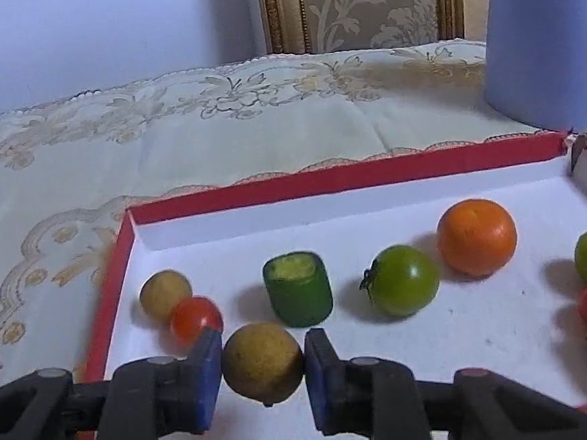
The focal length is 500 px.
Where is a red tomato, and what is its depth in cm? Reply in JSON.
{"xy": [195, 312], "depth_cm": 23.3}
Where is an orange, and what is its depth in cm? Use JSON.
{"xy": [478, 233], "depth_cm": 24.0}
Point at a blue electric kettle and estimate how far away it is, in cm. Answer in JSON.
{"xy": [563, 51], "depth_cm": 34.5}
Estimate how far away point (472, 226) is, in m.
0.242
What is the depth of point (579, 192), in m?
0.295
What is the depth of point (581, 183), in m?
0.299
